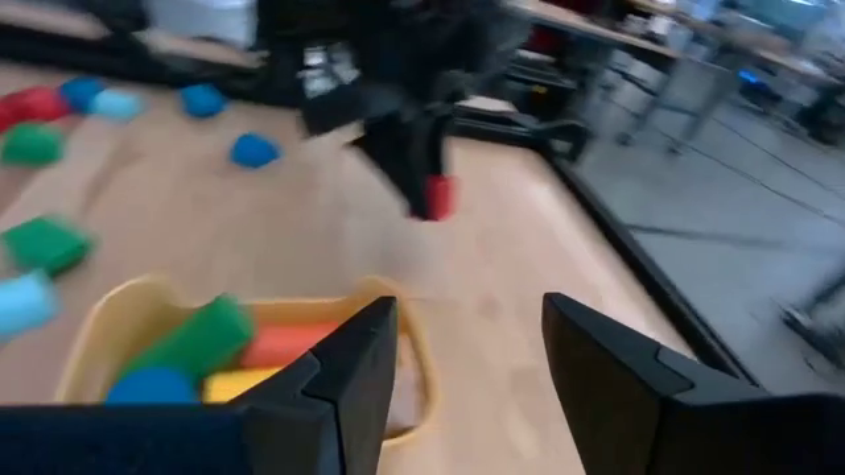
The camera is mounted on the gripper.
Q1. How far do I need to slide sideways to line up with the orange bin seen at [139, 312]?
A1. left: 15.5 cm

Q2. how much the gripper must go left-right, up-down and front-back for touching the yellow block seen at [227, 384]?
A2. left: 11.0 cm, then down: 8.8 cm, then forward: 7.8 cm

Q3. Operator question: is the green block seen at [201, 347] on the right of the gripper? Yes or no?
A3. no

Q4. How much further along its pointing direction must the tool tip go to reach the level of the green block seen at [201, 347]?
A4. approx. 8.2 cm

